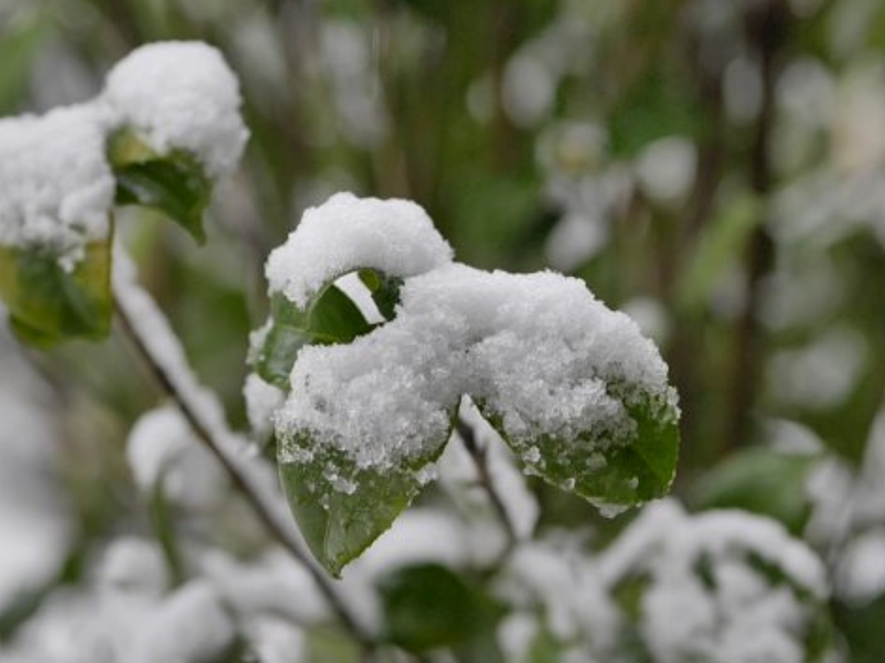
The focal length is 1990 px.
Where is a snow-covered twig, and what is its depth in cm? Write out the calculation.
Position in the image: (215, 424)
Opposite edges: (113, 262), (362, 643)
Size in pixels = sqrt((362 - 113)^2 + (643 - 262)^2) = 455 px
Actual size: about 10.5 cm
Distance from the camera = focal length * actual size / size in pixels = 1990 * 10.5 / 455 = 45.9 cm
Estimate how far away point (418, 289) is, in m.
0.349
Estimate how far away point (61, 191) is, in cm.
41.1
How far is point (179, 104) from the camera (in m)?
0.419
